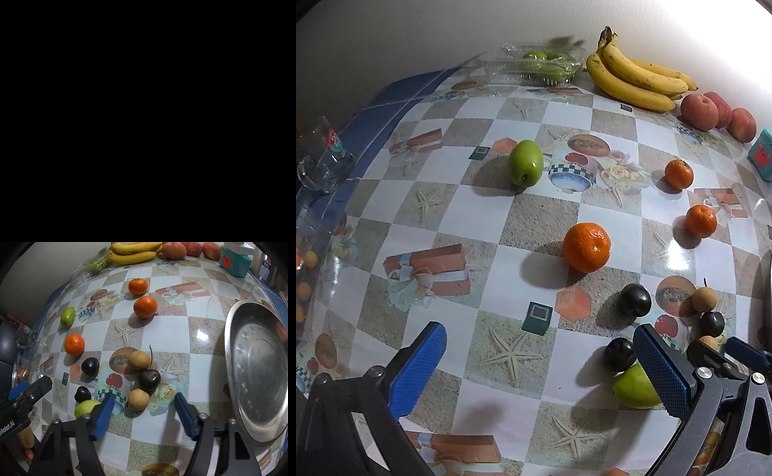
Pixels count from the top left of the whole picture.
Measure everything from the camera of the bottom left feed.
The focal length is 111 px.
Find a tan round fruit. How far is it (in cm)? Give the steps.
Position in the image: (138, 399)
Opposite edges: (129, 394), (147, 405)
Size in the image = √((147 - 129)² + (405 - 394)²) = 21 px
Actual size ≈ 2.3 cm
Distance = focal length · actual size / size in the image = 111 · 2.3 / 21 = 12.2 cm
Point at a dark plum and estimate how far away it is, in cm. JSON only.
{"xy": [149, 379], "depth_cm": 12.2}
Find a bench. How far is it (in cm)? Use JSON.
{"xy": [162, 335], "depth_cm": 15.1}
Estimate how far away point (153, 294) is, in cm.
17.5
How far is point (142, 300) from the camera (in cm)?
13.8
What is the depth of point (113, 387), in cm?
15.0
